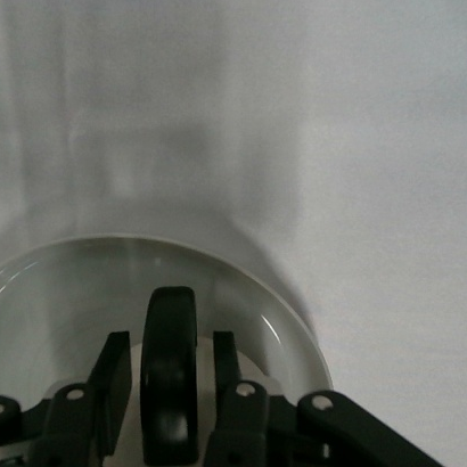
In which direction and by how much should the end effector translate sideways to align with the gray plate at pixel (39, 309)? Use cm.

left: 6.1 cm

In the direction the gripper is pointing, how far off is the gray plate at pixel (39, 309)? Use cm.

approx. 3.5 cm

